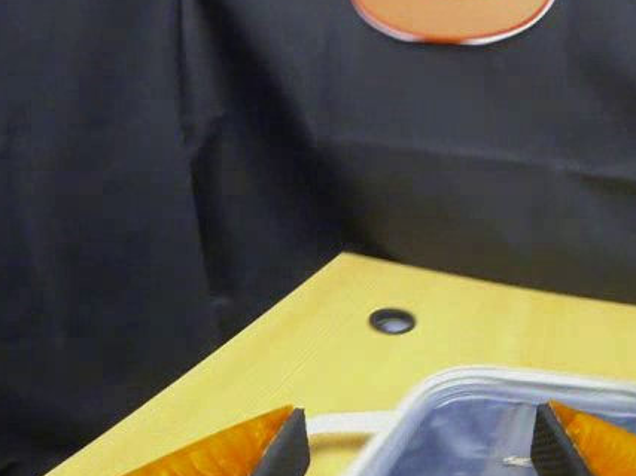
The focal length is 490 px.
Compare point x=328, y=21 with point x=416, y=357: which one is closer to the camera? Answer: Point x=416, y=357
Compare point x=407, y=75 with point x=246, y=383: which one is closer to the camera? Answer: Point x=246, y=383
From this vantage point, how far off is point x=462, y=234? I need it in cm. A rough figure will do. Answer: 57 cm
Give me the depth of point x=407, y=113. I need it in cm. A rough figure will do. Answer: 54 cm
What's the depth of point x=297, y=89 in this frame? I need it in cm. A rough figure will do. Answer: 60 cm
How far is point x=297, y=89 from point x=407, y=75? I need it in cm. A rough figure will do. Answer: 15 cm
